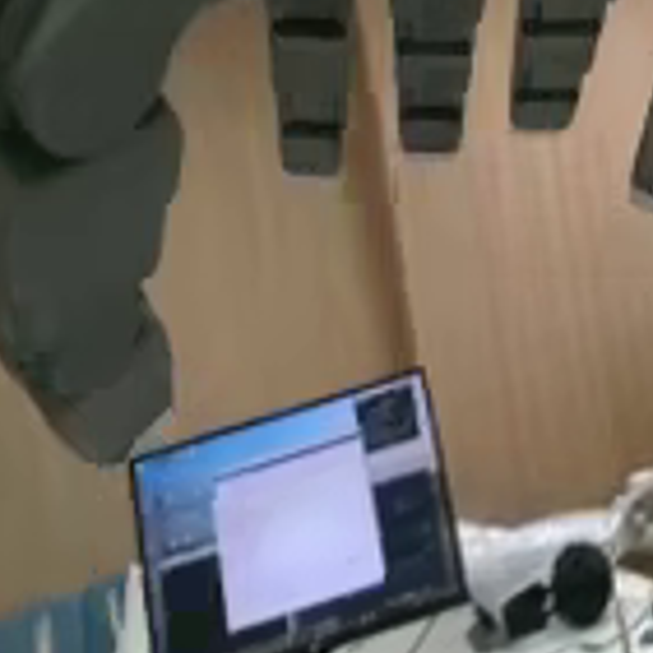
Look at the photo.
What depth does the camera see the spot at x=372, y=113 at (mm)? 2899
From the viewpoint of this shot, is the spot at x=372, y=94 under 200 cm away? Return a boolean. False
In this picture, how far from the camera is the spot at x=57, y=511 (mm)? 2583
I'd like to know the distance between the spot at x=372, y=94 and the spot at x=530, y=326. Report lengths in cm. 107
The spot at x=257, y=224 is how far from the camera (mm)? 2801
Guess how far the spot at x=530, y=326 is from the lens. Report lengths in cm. 273
